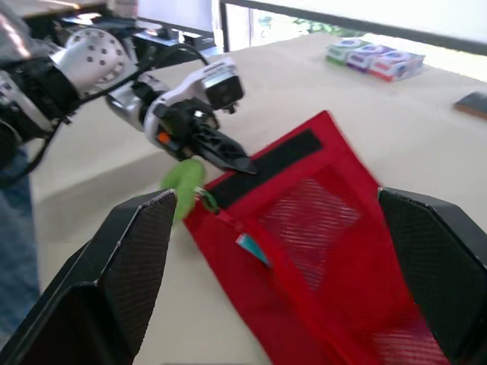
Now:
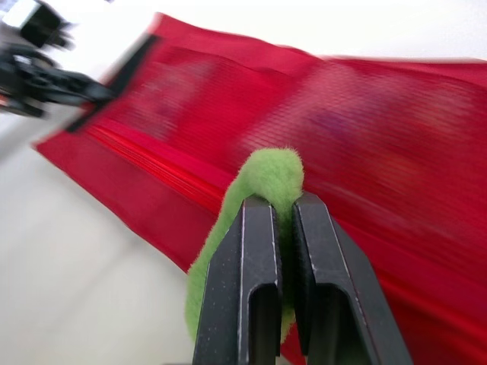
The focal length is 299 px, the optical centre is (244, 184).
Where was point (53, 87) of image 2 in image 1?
[211, 147]
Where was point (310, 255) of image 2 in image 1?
on the gripper
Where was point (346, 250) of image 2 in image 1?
on the gripper
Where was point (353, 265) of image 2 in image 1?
on the gripper
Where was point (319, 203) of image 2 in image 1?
on the gripper
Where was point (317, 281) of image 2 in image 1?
on the gripper
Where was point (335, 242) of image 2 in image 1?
on the gripper
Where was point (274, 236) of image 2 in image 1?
on the gripper
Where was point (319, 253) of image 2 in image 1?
on the gripper
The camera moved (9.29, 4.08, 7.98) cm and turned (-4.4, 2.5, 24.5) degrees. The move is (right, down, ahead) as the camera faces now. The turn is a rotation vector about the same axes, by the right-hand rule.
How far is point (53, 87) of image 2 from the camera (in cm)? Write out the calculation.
In image 1: (211, 147)
Lens distortion: small
With the camera's turn undone = (211, 147) rotated by (4.4, -2.5, -24.5) degrees = (180, 144)
Disparity in x = 180 - 53 = 127 px
Pixels from centre = 180 - 244 = -64 px
Depth = (focal length · move right - pixels from centre · move ahead) / disparity = (299 · 9.29 - (-64) · 7.98) / 127 = (2777.71 - (-510.72)) / 127 = 3288.43 / 127 = 25.9 cm
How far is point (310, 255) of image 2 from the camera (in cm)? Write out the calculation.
In image 1: it moves with the camera, so can't triangulate
Depth by eye ≈ 6.3 cm
